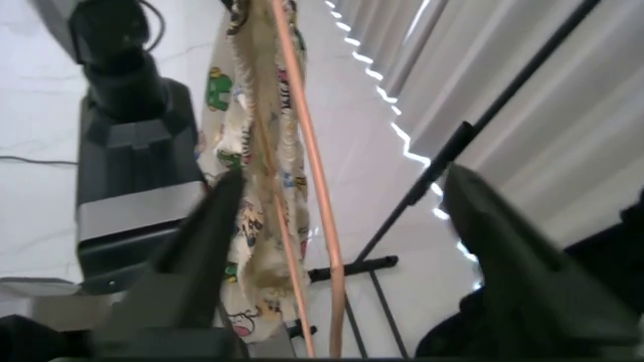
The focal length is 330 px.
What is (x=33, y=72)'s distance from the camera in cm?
141.1

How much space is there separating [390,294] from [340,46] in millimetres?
1624

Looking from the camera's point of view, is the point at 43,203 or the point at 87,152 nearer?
the point at 87,152

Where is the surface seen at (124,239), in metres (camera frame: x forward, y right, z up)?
(0.368, -0.224, -0.067)

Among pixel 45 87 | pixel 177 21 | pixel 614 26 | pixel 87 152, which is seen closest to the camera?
pixel 87 152

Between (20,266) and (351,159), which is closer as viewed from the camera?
(20,266)

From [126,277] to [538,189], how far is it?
1243 mm

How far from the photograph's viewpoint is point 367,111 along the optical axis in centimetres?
183.9

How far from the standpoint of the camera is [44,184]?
1111mm

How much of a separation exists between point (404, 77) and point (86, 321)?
1814 millimetres

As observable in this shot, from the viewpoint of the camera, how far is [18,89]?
1.339 meters

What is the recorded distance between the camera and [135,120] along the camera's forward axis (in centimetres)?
44.6

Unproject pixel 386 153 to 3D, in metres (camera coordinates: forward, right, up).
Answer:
(1.682, 0.341, 0.141)

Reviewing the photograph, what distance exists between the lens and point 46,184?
3.651 ft

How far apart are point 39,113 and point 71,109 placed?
110 mm

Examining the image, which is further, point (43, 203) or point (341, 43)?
point (341, 43)

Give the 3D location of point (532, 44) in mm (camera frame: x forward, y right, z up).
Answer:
(1104, 727, 467)

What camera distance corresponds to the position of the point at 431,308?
4.073ft

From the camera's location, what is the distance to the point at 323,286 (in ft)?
3.899

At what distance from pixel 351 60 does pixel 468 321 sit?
69.84 inches

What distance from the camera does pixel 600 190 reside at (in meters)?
0.952

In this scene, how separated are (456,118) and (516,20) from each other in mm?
432

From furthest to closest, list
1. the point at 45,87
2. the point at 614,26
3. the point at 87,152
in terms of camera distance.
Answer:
the point at 45,87, the point at 614,26, the point at 87,152
